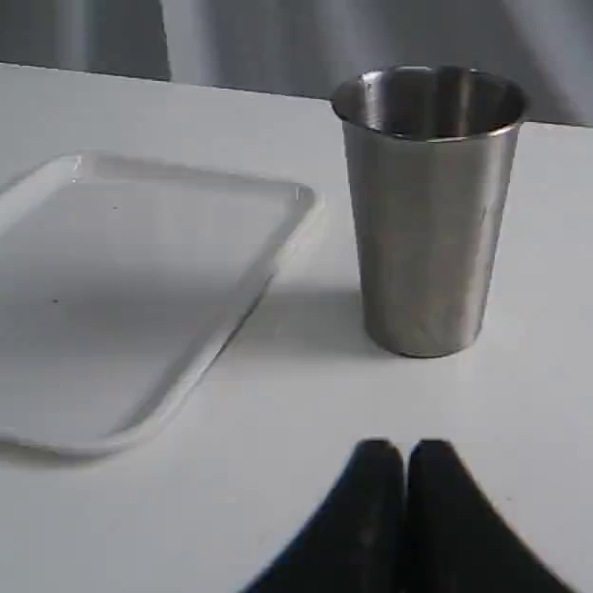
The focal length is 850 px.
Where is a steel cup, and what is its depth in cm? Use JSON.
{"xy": [430, 209], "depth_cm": 37.0}
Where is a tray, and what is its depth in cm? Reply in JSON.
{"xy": [51, 305], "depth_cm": 44.8}
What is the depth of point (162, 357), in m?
0.42
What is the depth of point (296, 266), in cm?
49.2
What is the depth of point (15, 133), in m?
0.63
